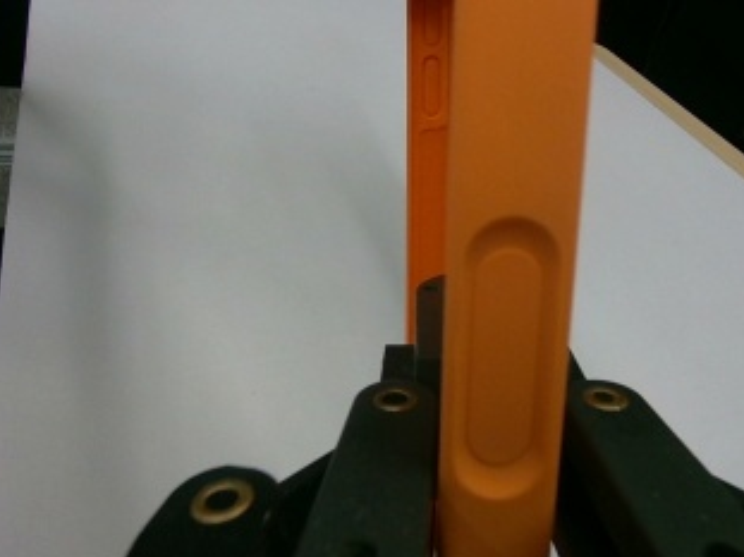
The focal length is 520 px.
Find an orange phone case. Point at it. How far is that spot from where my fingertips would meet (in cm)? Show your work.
Where the fingertips would meet: at (468, 316), depth ~ 11.2 cm
Orange phone case: at (522, 39), depth ~ 4.7 cm
Ahead = object depth - fingertip depth = 4.7 - 11.2 = -6.5 cm
Right of the fingertips ~ 0.0 cm
Down from the fingertips ~ -2.9 cm
Distance = sqrt(ahead**2 + right**2 + down**2) = sqrt((-6.5)**2 + 0.0**2 + (-2.9)**2) = 7.1 cm
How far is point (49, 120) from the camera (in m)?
0.268
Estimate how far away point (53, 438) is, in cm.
16.3
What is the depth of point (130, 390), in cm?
18.0
